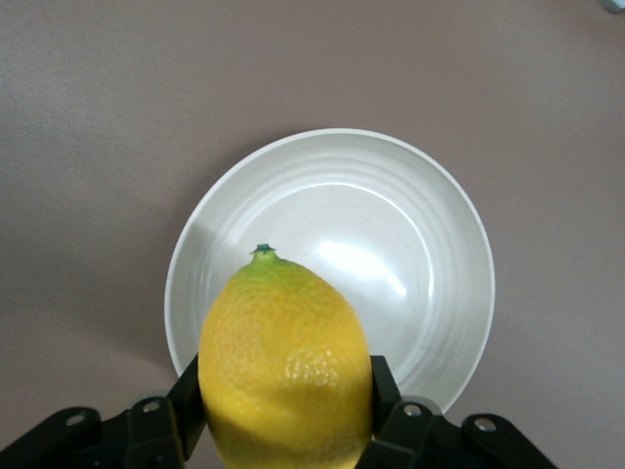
Find the distance between pixel (110, 333) and the camera. Measure in centimetres.
21.2
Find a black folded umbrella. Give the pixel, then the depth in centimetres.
No black folded umbrella in this image.
Depth to pixel (139, 255), please. Measure in centimetres.
21.3
What is the distance between the lemon located at (285, 363) and pixel (405, 43), measured point to point (centimetres)?
22.0
